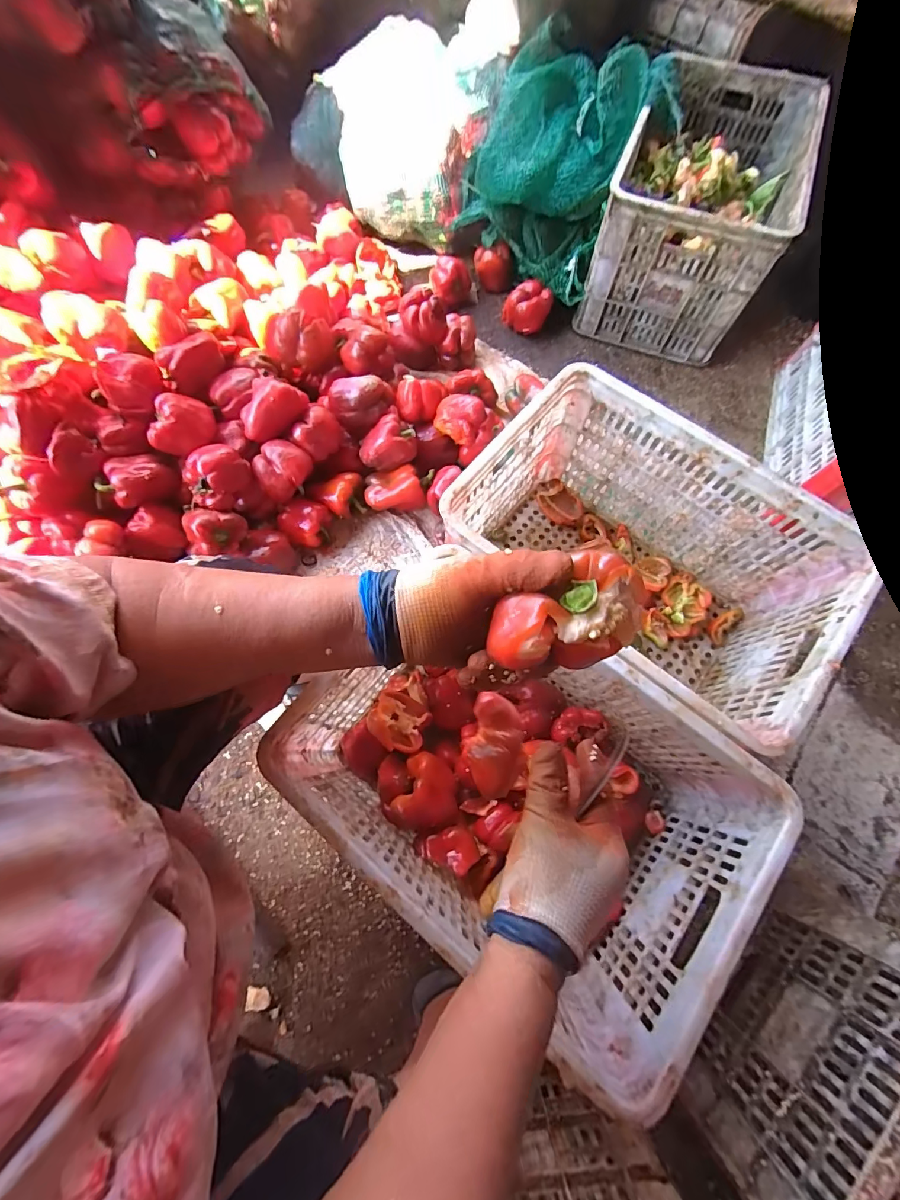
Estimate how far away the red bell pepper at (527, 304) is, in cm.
104.2
